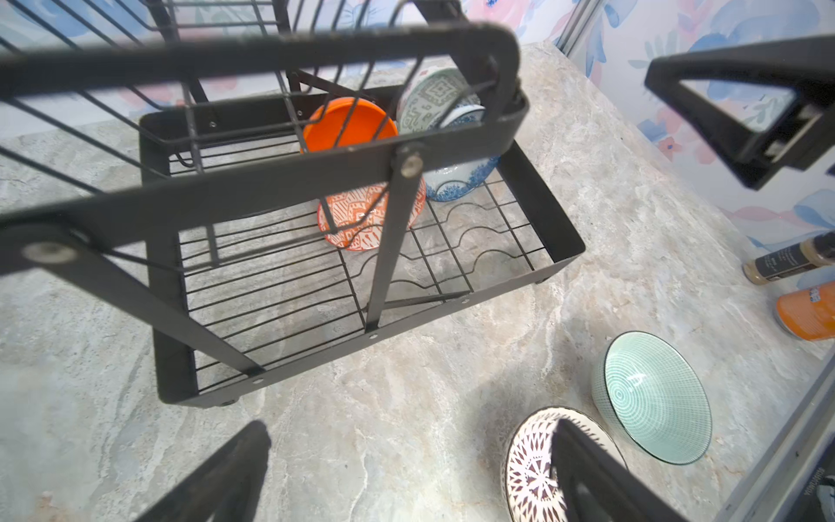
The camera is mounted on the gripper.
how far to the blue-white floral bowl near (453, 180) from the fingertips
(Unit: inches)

approx. 13.7 inches

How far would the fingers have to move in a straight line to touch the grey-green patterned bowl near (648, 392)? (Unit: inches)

approx. 14.3 inches

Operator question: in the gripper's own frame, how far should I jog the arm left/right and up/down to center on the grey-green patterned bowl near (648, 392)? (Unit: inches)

right: 10.6 inches and down: 6.9 inches

